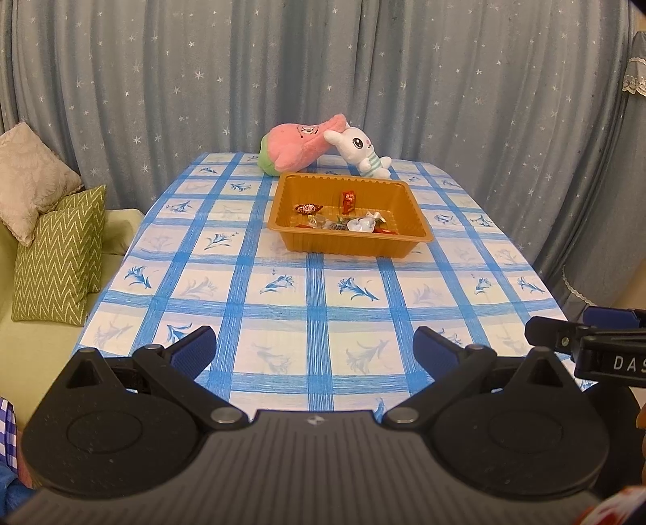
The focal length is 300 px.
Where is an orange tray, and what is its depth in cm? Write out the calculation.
Position in the image: (347, 242)
Endpoints: (271, 209), (427, 220)
Span in the image = √((427 − 271)² + (220 − 209)²) = 156 px
Real span ≈ 27.6 cm
Depth = focal length × real span ÷ span in the image = 300 × 27.6 ÷ 156 = 53.1 cm
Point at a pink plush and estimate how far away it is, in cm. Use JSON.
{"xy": [296, 143], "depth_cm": 70.4}
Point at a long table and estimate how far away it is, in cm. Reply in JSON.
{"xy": [323, 299], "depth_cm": 43.8}
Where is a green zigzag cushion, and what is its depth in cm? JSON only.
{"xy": [56, 258], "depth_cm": 66.9}
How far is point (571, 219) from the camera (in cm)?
106.9
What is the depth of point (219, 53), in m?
0.74
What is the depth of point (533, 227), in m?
1.12
